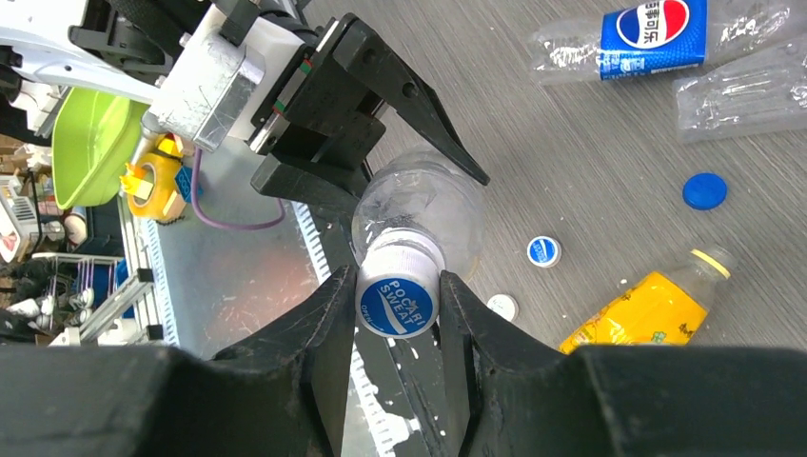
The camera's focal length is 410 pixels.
* **greater camera distance (the yellow bottle, the blue-and-white cap near (x=544, y=247)):** blue-and-white cap
* **the blue cap near (x=704, y=188) or the white cap near (x=404, y=262) in front:** white cap
* **line length the white cap near (x=404, y=262) to the yellow bottle near (x=657, y=314) (cm):** 26
* **grip width for the blue-and-white cap near (x=544, y=247) (cm):** 3
* **estimated 3D distance, the blue-and-white cap near (x=544, y=247) to the blue cap near (x=704, y=188) (cm):** 14
